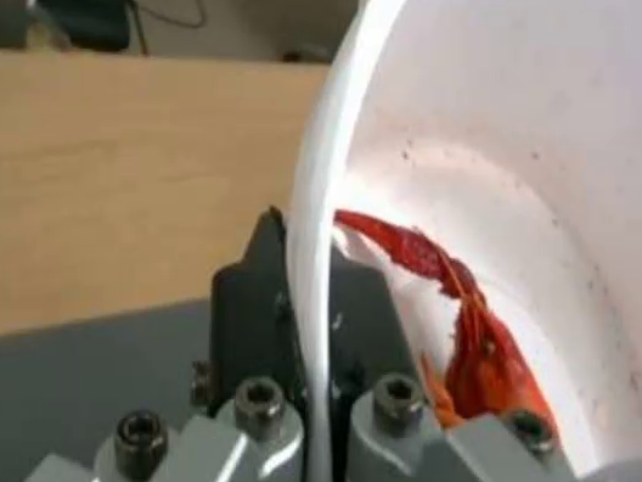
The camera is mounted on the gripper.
the spot at pixel (203, 147) camera depth - 0.605 meters
depth to the spot at pixel (602, 448) - 0.236 meters
the spot at pixel (360, 454) depth value - 0.097 meters
more remote of the spot at pixel (405, 278) and the spot at pixel (110, 152) - The spot at pixel (110, 152)
